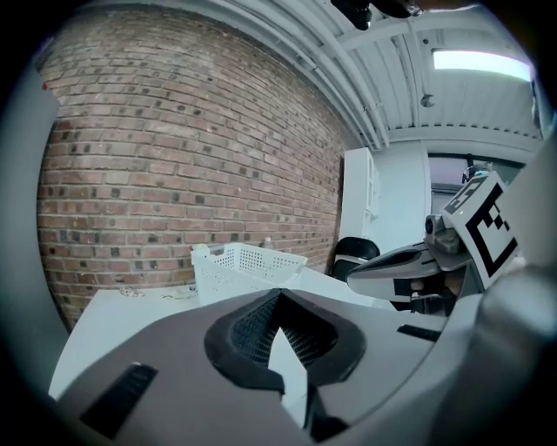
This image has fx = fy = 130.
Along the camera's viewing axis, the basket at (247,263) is 0.587 m out.
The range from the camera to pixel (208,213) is 0.568 m.
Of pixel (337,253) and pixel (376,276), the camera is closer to pixel (376,276).
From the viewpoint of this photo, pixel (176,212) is 0.475 m away.
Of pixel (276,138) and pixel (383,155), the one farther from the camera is pixel (383,155).
